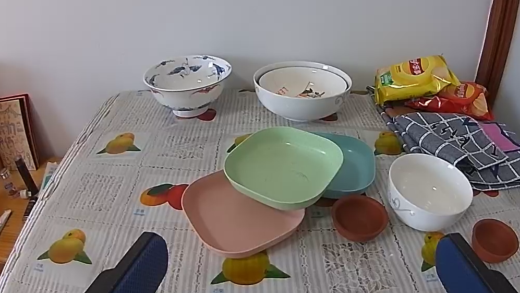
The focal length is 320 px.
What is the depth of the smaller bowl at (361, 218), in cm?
41.2
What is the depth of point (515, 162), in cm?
49.5
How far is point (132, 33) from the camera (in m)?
0.632
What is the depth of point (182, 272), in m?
0.328
